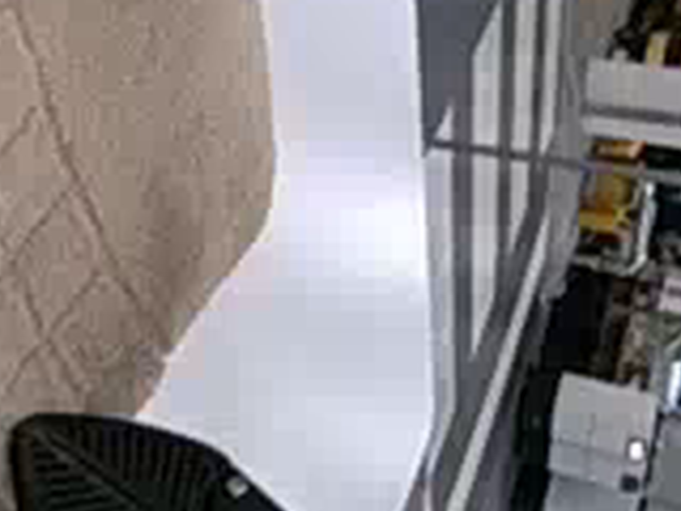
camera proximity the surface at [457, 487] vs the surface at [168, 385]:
the surface at [168, 385]
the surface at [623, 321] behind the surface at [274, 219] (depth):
357.0 in
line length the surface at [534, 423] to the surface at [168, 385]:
340.0 in
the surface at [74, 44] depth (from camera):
8.6 in
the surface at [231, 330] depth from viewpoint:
17.3 in
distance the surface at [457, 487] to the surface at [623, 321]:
151.0 in
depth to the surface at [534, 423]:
344.5 in
